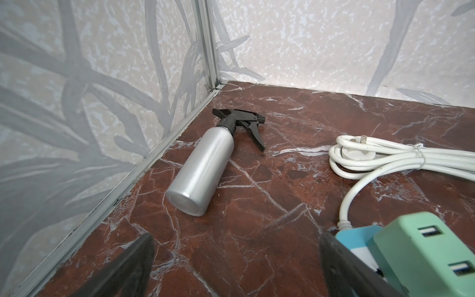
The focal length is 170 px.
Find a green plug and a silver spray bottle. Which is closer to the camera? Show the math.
Green plug: at (426, 261), depth ≈ 9.3 cm
Silver spray bottle: at (192, 189), depth ≈ 17.4 cm
Depths: 9.3 < 17.4
Answer: green plug
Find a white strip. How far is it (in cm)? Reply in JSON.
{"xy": [40, 275], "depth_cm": 19.8}
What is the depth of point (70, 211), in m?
0.241
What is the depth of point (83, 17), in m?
0.215
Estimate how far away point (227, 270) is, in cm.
15.9
